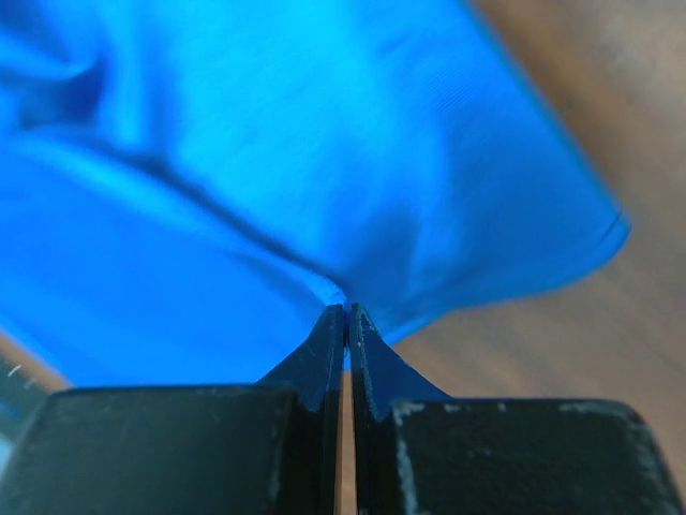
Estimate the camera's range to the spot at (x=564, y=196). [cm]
12
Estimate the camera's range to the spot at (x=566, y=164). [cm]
12
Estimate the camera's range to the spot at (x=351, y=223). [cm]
15
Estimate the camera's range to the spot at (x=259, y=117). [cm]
14
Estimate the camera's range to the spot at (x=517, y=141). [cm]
12
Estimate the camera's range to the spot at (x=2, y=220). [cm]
20
